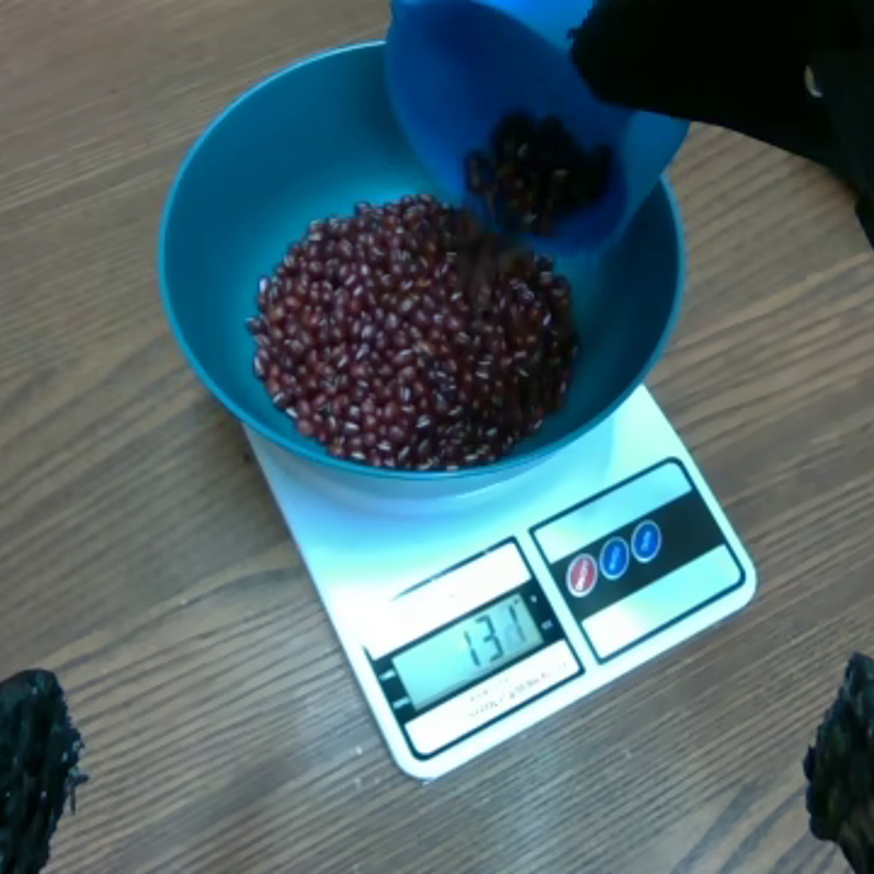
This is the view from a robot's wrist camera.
Question: how far do my fingers have to go to hit the small blue scoop at <481, 69>, each way
Options: right: 0.7 cm, down: 6.8 cm, forward: 17.8 cm | right: 0.7 cm, up: 6.8 cm, forward: 17.8 cm
Answer: right: 0.7 cm, up: 6.8 cm, forward: 17.8 cm

Question: Where does the blue bowl at <302, 154> sit laterally compared with the fingertips?
Options: right: 5.9 cm | left: 5.9 cm
Answer: left: 5.9 cm

Question: What is the up/down distance the TCP must travel in the tool frame to align with the blue bowl at <302, 154>?
Options: up: 3.8 cm | down: 3.8 cm
Answer: up: 3.8 cm

Question: How far off is the white scale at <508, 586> from the hand's fingertips?
Options: 19.6 cm | 4.6 cm | 2.2 cm | 9.5 cm
Answer: 19.6 cm

